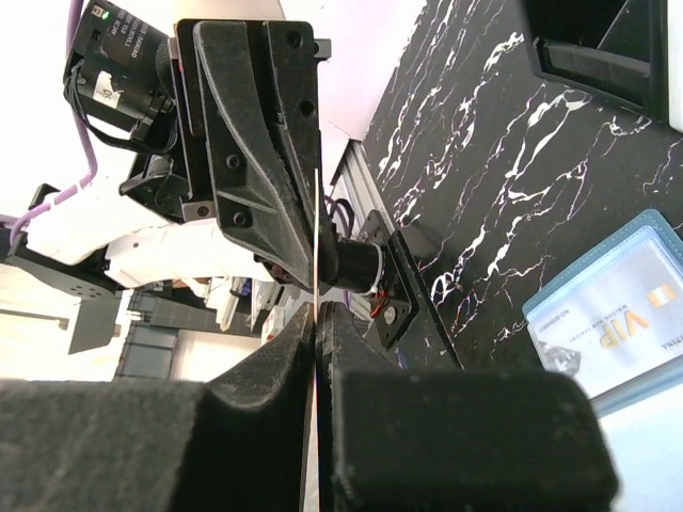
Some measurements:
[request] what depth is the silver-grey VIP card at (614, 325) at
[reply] Around 8.7 inches
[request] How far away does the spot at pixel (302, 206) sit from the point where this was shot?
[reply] Around 6.9 inches
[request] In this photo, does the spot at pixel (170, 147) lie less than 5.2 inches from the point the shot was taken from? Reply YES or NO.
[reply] NO
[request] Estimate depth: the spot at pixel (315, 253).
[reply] Around 6.4 inches
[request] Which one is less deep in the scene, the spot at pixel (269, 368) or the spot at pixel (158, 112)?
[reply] The spot at pixel (269, 368)
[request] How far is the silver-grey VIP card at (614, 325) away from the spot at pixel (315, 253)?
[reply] Around 6.7 inches
